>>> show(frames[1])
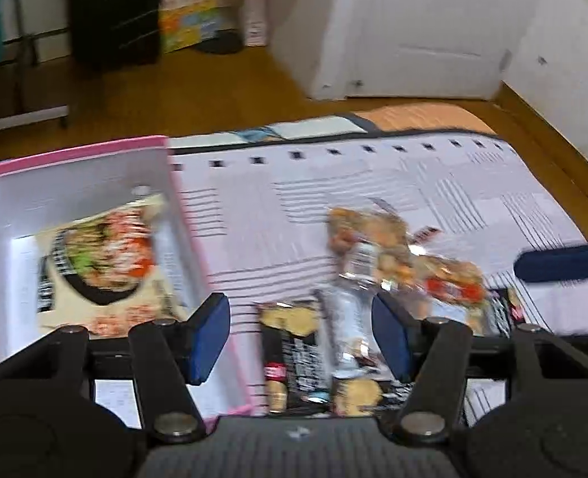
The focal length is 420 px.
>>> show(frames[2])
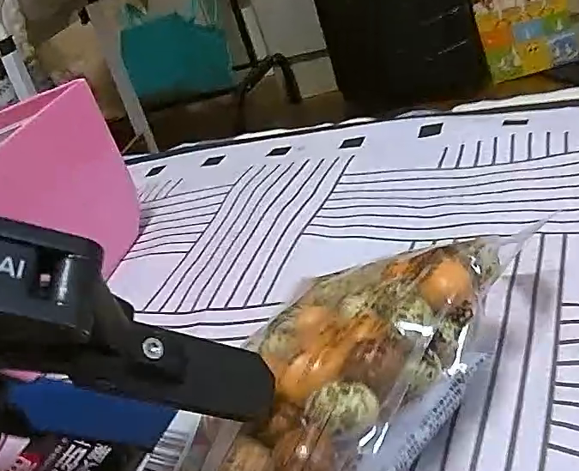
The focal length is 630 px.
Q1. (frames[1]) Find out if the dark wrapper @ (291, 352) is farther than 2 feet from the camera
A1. Nope.

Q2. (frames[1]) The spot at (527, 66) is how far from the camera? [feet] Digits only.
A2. 5.1

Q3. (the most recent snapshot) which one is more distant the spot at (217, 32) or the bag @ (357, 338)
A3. spot at (217, 32)

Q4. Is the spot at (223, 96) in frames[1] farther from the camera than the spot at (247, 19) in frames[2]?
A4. Nope.

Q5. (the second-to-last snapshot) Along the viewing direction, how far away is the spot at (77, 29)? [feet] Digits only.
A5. 3.9

